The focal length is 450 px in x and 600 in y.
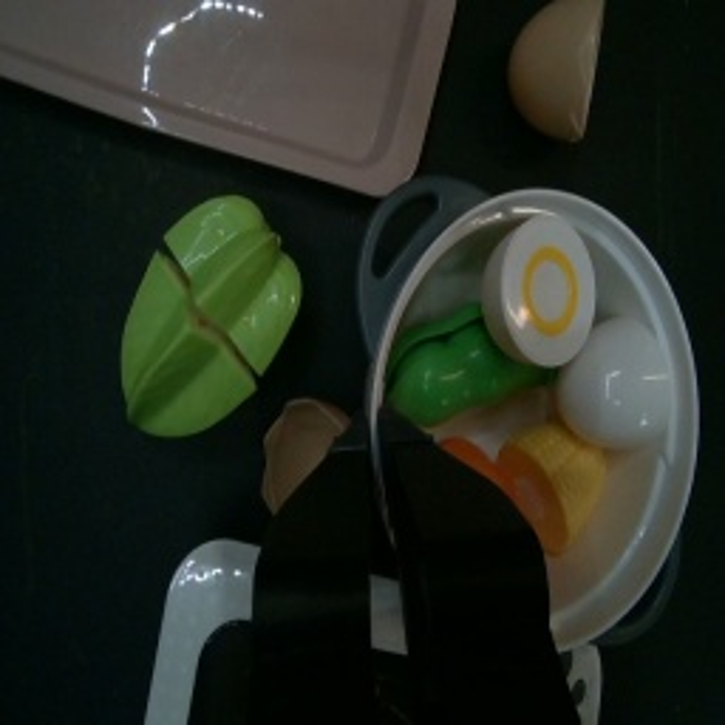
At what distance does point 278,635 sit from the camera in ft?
0.229

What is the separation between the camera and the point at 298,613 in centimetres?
7.0

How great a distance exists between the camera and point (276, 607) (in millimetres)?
70

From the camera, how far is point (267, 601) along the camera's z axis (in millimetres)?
70

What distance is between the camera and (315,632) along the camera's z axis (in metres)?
0.070

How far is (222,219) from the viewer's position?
14.7cm
